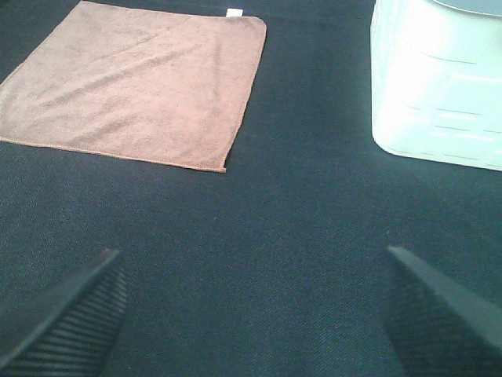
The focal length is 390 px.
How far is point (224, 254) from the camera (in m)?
0.393
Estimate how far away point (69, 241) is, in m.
0.395
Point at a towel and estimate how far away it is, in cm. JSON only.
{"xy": [137, 82], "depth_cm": 55.2}
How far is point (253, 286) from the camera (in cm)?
37.3
